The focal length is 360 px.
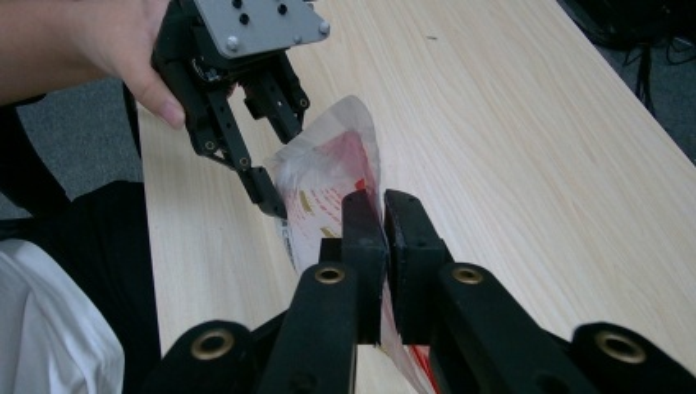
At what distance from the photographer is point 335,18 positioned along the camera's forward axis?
483 mm

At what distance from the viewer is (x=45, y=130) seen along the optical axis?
1095mm

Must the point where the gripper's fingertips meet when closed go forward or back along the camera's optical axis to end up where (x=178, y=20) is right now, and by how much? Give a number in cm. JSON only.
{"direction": "forward", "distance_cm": 7.0}

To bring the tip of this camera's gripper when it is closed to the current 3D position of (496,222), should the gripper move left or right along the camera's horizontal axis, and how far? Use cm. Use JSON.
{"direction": "right", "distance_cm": 14.4}

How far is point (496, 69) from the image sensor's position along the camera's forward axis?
45.8 centimetres

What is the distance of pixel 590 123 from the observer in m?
0.428

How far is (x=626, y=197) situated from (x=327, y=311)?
450 mm

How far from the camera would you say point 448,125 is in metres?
0.415

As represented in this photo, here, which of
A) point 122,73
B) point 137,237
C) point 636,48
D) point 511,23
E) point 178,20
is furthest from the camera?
point 636,48

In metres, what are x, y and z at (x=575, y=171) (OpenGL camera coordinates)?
(0.256, 0.028, -0.398)

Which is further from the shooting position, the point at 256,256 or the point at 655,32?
the point at 655,32

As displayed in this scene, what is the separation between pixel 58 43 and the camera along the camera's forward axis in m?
0.227

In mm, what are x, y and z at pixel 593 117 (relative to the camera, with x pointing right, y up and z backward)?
(301, 97, -434)

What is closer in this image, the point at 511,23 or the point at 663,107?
the point at 511,23

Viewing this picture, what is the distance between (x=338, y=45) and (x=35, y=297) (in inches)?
16.65

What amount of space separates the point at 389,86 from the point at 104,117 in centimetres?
107.9

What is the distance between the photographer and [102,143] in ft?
3.564

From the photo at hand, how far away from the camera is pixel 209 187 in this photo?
1.197 ft

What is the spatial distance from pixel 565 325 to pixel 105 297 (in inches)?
18.15

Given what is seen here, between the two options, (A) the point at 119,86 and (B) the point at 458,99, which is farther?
(A) the point at 119,86

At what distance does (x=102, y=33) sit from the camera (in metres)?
0.205

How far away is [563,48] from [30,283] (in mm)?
677

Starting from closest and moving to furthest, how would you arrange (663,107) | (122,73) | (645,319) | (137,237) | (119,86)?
(122,73), (645,319), (137,237), (119,86), (663,107)

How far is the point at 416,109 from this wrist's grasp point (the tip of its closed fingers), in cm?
33.8

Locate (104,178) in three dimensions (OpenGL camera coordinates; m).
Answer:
(-0.716, 0.055, -1.043)

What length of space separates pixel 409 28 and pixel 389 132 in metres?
0.176

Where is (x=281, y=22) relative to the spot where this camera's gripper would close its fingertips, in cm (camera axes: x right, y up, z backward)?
(-4.2, 9.3, -6.4)
